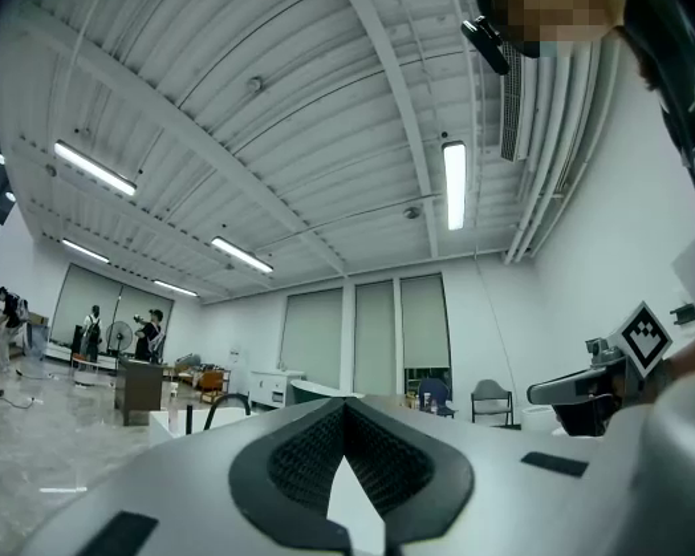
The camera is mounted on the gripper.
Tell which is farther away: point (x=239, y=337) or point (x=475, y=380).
point (x=239, y=337)
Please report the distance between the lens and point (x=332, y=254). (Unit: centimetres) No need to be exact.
351
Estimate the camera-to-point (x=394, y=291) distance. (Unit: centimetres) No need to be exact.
360
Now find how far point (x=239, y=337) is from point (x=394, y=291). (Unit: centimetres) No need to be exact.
404
